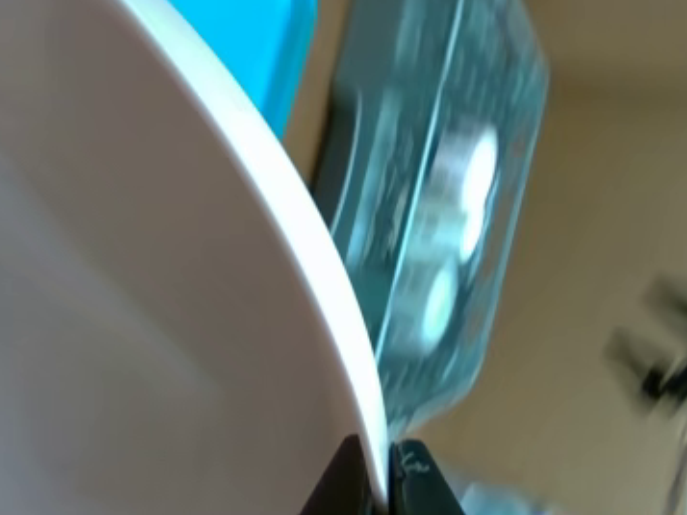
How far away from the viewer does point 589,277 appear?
3.642ft

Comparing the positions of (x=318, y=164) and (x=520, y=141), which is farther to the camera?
(x=520, y=141)

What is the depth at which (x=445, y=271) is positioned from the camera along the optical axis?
2.279 ft

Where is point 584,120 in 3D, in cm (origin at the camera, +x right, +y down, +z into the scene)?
(43.0, -24.5, 108.1)

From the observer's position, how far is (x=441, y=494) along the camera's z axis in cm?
7.3

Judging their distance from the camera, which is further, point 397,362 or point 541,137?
point 541,137

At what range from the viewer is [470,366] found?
992 millimetres

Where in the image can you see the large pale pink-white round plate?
(20, 281)

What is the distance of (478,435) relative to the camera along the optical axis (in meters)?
1.245

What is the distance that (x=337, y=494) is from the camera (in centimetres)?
7.3

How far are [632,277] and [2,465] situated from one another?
1114 mm

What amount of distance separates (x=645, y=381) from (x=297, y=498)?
68.8 cm

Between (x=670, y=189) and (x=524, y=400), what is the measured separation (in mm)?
476

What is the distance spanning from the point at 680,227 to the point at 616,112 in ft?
0.749

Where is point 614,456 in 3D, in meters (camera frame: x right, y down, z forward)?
(0.507, 0.372, 1.136)

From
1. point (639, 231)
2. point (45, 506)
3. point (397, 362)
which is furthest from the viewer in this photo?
point (639, 231)

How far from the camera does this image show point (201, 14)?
15.31 inches

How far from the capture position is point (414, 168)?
21.59 inches
